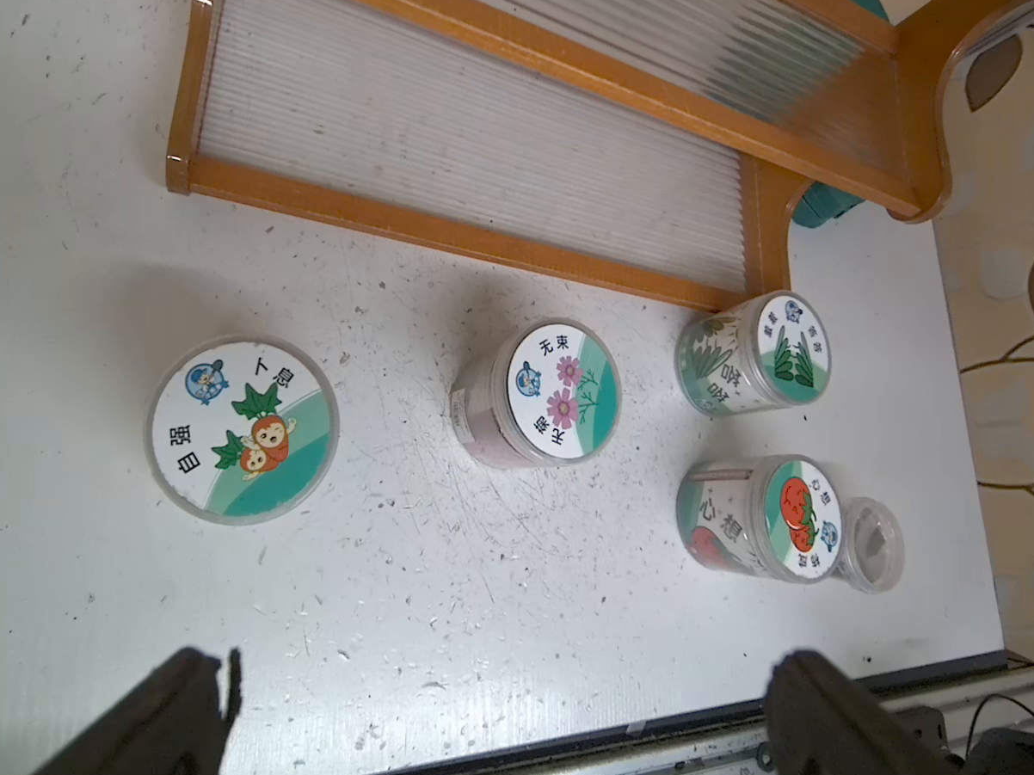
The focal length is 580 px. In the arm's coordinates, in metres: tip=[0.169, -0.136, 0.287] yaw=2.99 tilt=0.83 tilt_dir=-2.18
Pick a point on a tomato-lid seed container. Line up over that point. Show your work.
Tomato-lid seed container: pixel (241, 421)
Where the gripper would land: (289, 560)
Gap right in the picture ≈ -0.037 m
Gap up in the picture ≈ 0.063 m
Picture right, in the arm's axes = (cos(yaw), sin(yaw)) = (cos(2.99), sin(2.99)) = (-0.989, 0.151)
Picture up, in the arm's axes = (-sin(yaw), cos(yaw)) = (-0.151, -0.989)
Move = gap right * picture right + gap up * picture up = -0.037 * (-0.989, 0.151) + 0.063 * (-0.151, -0.989) = (0.027, -0.068) m
Target = tip + move = (0.169, -0.136) + (0.027, -0.068) = (0.196, -0.204) m
Distance to move = sqrt(0.027^2 + (-0.068)^2) = 0.073 m
Lined up already (within 0.02 m)? 0.073 >= 0.02, so no
